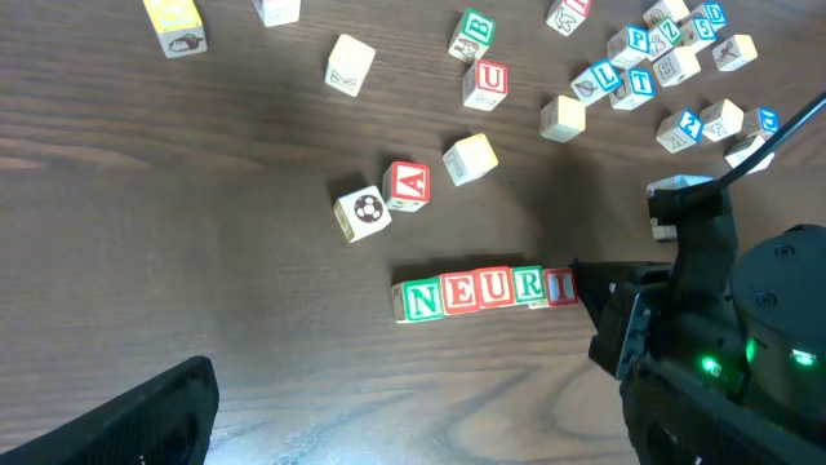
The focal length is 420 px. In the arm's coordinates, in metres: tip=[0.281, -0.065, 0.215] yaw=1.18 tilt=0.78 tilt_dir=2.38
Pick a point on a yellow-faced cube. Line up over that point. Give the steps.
Yellow-faced cube: pixel (563, 114)
Where the gripper would land: (309, 356)
Error right in the image ≈ 0.209 m
Error up in the image ≈ 0.214 m
Image right, in the arm's axes = (cos(yaw), sin(yaw)) = (cos(1.18), sin(1.18)) = (0.381, 0.925)
Image up, in the arm's axes = (-sin(yaw), cos(yaw)) = (-0.925, 0.381)
Move = error right * image right + error up * image up = 0.209 * (0.381, 0.925) + 0.214 * (-0.925, 0.381) = (-0.118, 0.275) m
New position = tip + move = (0.281, -0.065) + (-0.118, 0.275) = (0.163, 0.210) m
Length of the move = sqrt((-0.118)^2 + 0.275^2) = 0.299 m
Already lined up (within 0.02 m)? 0.299 >= 0.02, so no
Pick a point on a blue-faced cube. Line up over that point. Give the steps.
Blue-faced cube: pixel (635, 92)
Where the gripper would land: (309, 356)
Error right in the image ≈ 0.303 m
Error up in the image ≈ 0.258 m
Image right, in the arm's axes = (cos(yaw), sin(yaw)) = (cos(1.18), sin(1.18)) = (0.381, 0.925)
Image up, in the arm's axes = (-sin(yaw), cos(yaw)) = (-0.925, 0.381)
Move = error right * image right + error up * image up = 0.303 * (0.381, 0.925) + 0.258 * (-0.925, 0.381) = (-0.123, 0.379) m
New position = tip + move = (0.281, -0.065) + (-0.123, 0.379) = (0.158, 0.314) m
Length of the move = sqrt((-0.123)^2 + 0.379^2) = 0.398 m
Already lined up (within 0.02 m)? 0.398 >= 0.02, so no
